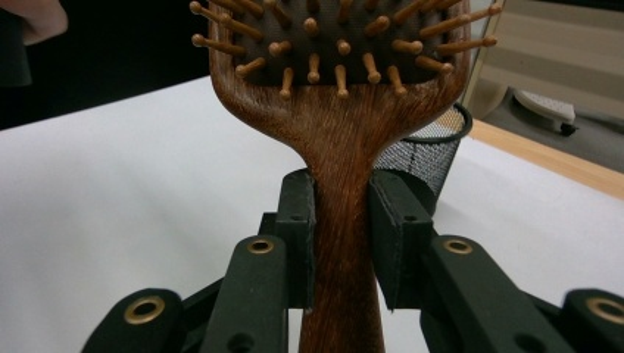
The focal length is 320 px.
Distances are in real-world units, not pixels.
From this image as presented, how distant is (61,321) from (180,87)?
38.7 centimetres

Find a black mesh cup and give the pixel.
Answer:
[423, 158]

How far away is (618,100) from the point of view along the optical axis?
1.078 meters

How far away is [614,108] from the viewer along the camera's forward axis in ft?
3.586

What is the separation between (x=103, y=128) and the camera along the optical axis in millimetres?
409

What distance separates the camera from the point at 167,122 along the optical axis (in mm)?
425

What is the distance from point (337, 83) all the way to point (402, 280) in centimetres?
5.1

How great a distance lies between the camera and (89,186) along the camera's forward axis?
0.322 m

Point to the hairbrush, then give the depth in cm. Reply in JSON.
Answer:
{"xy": [337, 96], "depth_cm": 8.3}

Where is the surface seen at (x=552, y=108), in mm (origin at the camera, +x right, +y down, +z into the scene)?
(1219, -344, 1603)

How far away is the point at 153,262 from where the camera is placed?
253 millimetres

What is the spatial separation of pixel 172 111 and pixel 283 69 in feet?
1.364

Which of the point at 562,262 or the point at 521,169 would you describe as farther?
the point at 521,169

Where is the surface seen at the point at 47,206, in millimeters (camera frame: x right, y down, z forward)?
(-247, 29, 298)

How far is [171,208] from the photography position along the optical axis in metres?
0.301

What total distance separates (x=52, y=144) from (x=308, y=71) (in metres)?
0.425

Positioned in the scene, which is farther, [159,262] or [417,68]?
[159,262]

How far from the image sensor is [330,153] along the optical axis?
8.9 cm
